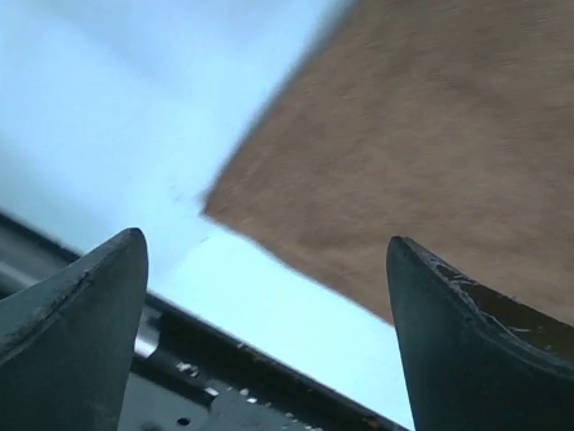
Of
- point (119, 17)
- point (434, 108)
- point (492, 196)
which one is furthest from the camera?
point (492, 196)

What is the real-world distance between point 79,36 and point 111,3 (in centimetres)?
1.6

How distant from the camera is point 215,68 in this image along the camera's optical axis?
18.1cm

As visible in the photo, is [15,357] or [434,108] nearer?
[15,357]

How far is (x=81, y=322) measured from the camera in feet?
0.322

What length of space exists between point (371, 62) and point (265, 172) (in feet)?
0.182

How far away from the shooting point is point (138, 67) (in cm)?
17.9

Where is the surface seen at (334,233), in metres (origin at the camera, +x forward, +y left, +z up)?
(0.225, -0.019, -0.007)

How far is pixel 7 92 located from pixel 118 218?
0.060m

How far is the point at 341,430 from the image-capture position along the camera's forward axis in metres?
0.302

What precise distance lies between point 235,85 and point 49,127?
6.7 centimetres

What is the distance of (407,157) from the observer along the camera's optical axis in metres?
0.208

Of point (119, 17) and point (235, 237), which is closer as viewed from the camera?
point (119, 17)

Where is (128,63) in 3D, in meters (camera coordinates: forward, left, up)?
(0.177, 0.053, 0.050)

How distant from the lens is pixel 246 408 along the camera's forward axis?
281mm

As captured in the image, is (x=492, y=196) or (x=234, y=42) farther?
(x=492, y=196)

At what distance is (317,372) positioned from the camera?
0.891 feet

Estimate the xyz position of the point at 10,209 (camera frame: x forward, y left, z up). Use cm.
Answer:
(20.4, 10.5, 0.3)

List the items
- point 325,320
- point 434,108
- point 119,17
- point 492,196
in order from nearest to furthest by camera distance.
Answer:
point 119,17, point 434,108, point 492,196, point 325,320

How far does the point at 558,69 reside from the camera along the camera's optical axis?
0.193 metres

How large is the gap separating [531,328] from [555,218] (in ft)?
0.529

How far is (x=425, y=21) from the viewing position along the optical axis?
17.9cm
